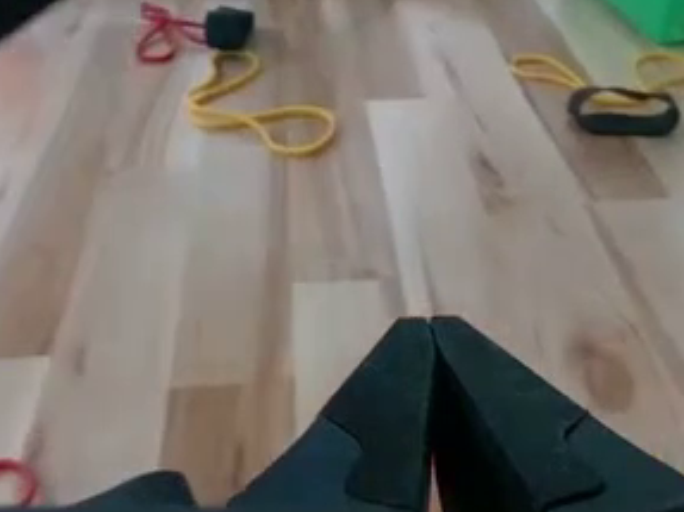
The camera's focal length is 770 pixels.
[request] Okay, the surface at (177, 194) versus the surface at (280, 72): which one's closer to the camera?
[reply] surface at (177, 194)
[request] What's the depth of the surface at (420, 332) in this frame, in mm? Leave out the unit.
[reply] 101
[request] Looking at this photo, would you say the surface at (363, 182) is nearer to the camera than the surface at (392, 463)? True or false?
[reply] false
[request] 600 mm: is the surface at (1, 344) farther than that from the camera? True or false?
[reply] false
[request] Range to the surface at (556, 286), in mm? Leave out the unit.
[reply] 307
